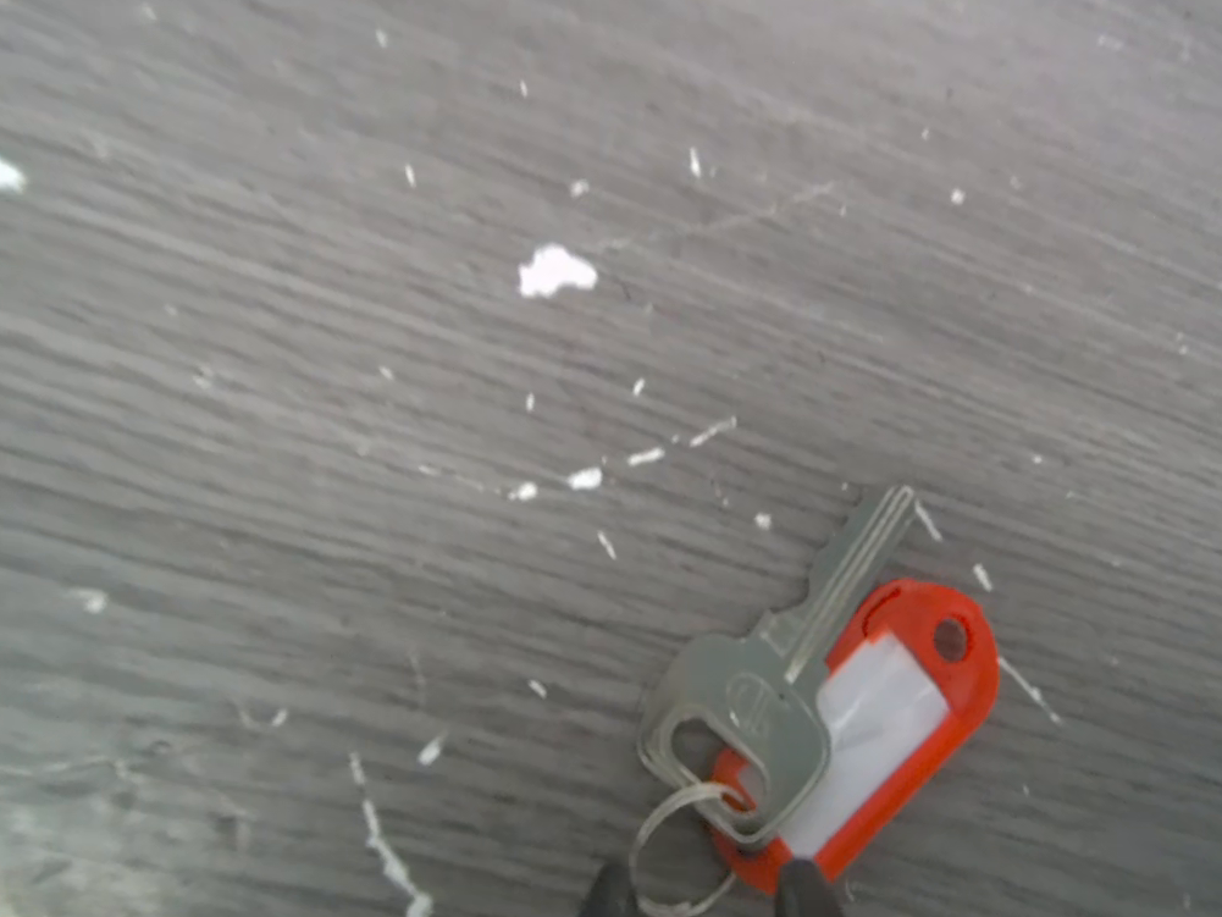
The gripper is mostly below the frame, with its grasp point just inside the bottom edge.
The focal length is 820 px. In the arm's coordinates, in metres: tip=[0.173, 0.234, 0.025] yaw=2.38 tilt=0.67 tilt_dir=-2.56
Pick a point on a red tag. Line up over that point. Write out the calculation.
Red tag: pixel (916, 667)
Spot straight below the gripper: (709, 863)
Gap right in the picture: about 0.030 m
Gap up in the picture: about 0.023 m
Picture right, in the arm's axes = (cos(yaw), sin(yaw)) = (cos(2.38), sin(2.38)) = (-0.724, 0.690)
Picture up, in the arm's axes = (-sin(yaw), cos(yaw)) = (-0.690, -0.724)
Move = gap right * picture right + gap up * picture up = 0.030 * (-0.724, 0.690) + 0.023 * (-0.690, -0.724) = (-0.038, 0.004) m
Goal = tip + move = (0.173, 0.234) + (-0.038, 0.004) = (0.135, 0.238) m
Length of the move = sqrt((-0.038)^2 + 0.004^2) = 0.038 m
Lined up already (within 0.02 m)? 0.038 >= 0.02, so no
